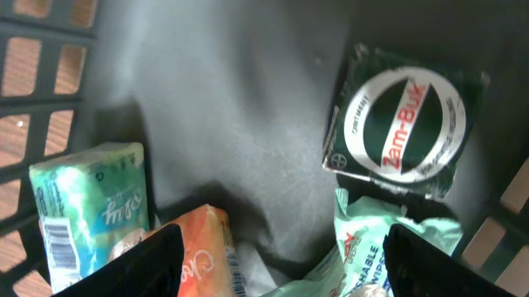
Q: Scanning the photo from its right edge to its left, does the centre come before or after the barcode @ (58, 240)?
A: before
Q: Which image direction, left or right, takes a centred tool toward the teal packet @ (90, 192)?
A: left
